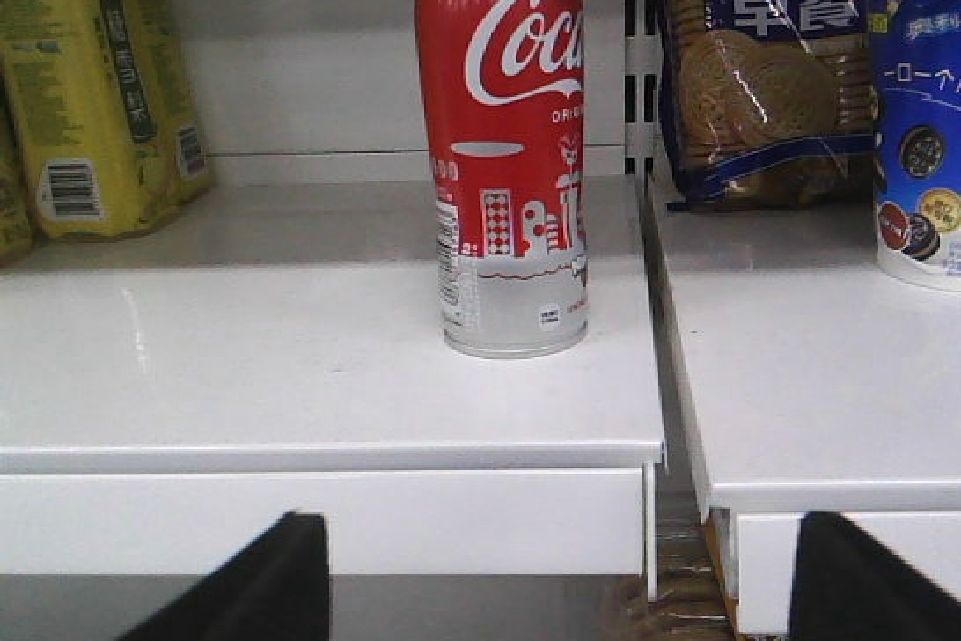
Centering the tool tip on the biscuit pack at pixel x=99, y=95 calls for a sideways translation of 8.7 inches left.
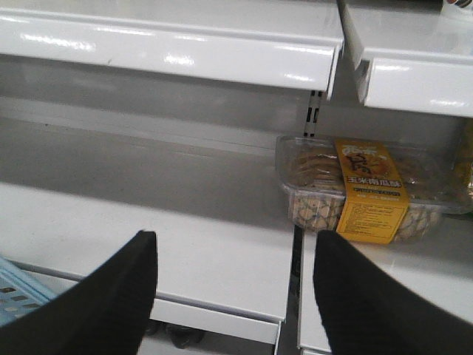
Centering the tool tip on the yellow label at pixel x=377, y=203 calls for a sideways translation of 6.9 inches right.
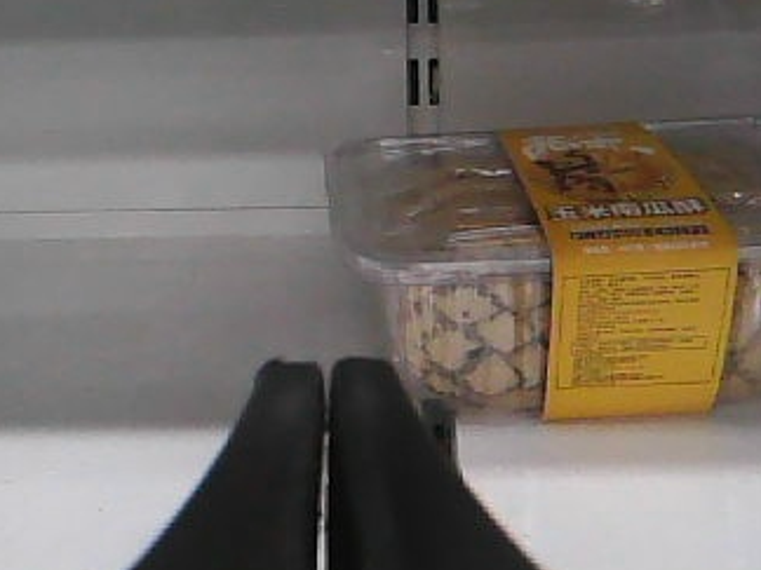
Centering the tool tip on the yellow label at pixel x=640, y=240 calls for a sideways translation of 5.1 inches right.
